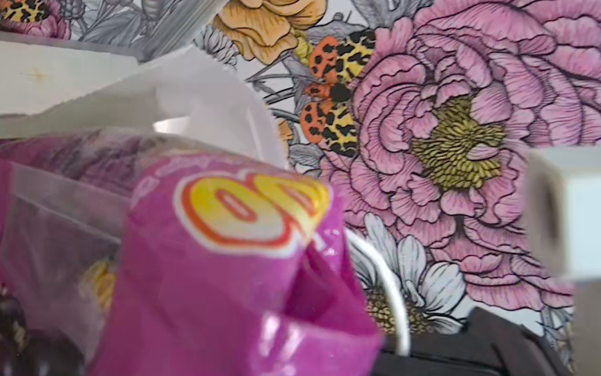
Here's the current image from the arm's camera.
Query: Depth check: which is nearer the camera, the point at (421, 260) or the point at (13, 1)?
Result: point at (13, 1)
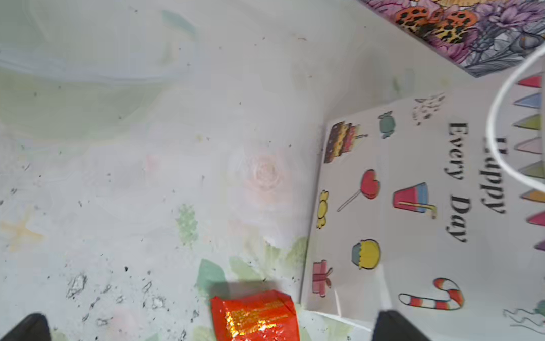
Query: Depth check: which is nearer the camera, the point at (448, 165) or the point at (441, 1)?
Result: point at (448, 165)
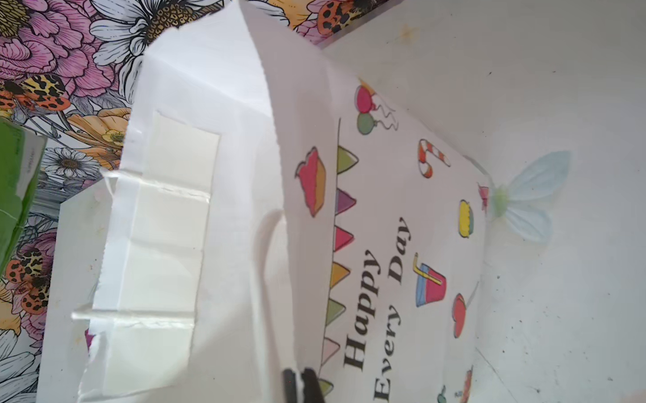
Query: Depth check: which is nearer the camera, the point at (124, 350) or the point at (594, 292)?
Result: point at (124, 350)
